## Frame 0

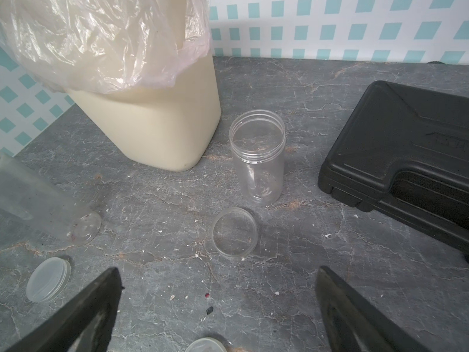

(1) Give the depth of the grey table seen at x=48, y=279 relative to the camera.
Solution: It's about 273 mm away.
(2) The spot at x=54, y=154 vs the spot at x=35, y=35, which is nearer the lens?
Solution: Going with the spot at x=35, y=35.
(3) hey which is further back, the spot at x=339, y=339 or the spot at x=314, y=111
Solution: My answer is the spot at x=314, y=111.
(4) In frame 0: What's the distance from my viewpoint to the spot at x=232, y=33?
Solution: I'd estimate 554 mm.
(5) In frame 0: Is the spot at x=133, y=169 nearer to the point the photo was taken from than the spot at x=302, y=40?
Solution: Yes
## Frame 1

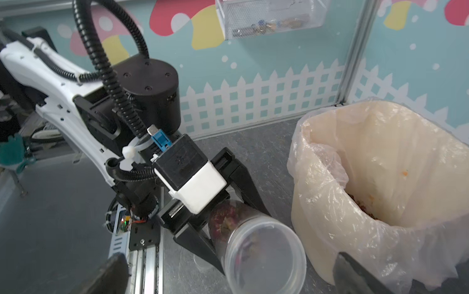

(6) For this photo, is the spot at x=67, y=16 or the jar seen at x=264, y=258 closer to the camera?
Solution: The jar seen at x=264, y=258 is closer.
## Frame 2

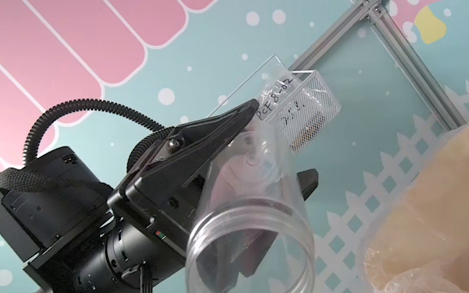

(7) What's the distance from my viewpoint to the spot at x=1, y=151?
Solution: It's roughly 652 mm from the lens.
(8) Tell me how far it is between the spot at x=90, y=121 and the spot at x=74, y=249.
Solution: 430 mm or so.
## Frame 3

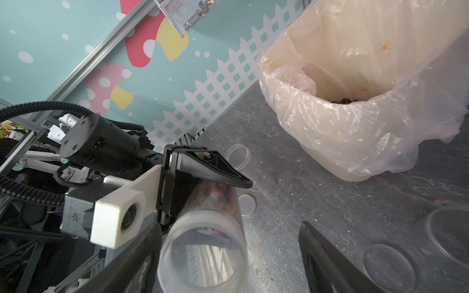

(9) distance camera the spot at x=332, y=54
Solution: Approximately 333 mm.
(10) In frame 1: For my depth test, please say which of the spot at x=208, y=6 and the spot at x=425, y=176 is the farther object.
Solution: I think the spot at x=208, y=6.
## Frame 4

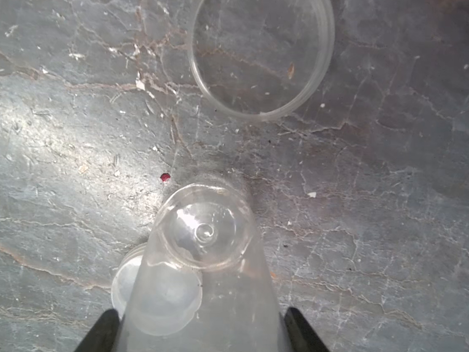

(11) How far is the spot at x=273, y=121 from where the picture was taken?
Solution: 152 mm or so.
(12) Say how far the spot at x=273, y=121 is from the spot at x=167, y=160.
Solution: That's roughly 60 mm.
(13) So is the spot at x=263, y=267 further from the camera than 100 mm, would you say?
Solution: Yes
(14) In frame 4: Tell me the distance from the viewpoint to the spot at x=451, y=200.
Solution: I'd estimate 179 mm.
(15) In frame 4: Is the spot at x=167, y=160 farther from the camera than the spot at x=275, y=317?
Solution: Yes
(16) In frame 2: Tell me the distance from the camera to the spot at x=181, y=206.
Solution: 211 mm, roughly.
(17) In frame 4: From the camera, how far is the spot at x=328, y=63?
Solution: The camera is 145 mm from the spot at x=328, y=63.
